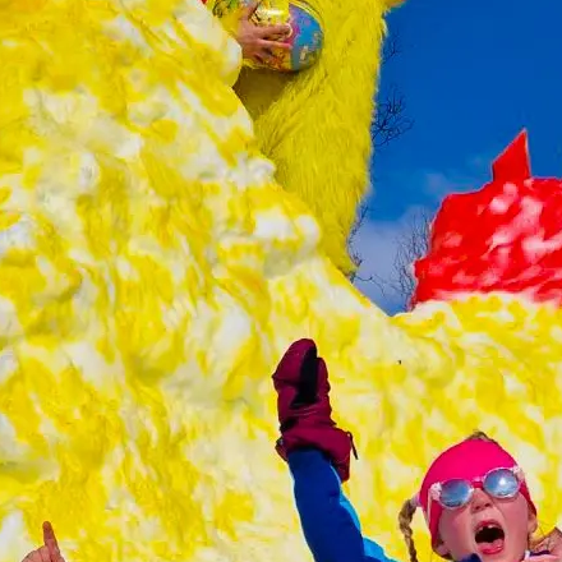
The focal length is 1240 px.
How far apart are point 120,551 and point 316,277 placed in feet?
4.55

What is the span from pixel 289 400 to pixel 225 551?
4.84 ft

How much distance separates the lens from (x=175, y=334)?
361 centimetres

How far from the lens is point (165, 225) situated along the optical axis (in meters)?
3.75

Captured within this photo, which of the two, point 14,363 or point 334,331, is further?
point 334,331

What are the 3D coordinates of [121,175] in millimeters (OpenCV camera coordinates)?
(-462, -301, 3651)

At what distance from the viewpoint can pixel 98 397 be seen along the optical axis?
11.0 ft

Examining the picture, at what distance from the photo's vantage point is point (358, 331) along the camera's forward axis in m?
4.24

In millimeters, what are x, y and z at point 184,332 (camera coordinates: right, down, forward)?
(-283, 152, 3641)

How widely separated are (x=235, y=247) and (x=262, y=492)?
0.81 metres

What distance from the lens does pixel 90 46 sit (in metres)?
3.74

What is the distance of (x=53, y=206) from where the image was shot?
11.3 feet

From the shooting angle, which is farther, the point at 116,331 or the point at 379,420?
the point at 379,420

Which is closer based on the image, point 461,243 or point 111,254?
point 111,254

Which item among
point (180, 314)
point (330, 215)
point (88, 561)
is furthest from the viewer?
point (330, 215)

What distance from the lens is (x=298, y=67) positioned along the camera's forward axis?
4.92 m

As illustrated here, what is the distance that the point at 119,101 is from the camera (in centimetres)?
374

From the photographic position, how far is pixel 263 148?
4.91m

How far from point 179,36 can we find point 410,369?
53.2 inches

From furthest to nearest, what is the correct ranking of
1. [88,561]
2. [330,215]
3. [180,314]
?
1. [330,215]
2. [180,314]
3. [88,561]

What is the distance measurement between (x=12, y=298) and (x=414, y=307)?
2233 millimetres

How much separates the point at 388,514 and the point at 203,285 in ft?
3.25

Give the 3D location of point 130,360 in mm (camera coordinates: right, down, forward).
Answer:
(-428, 227, 3530)
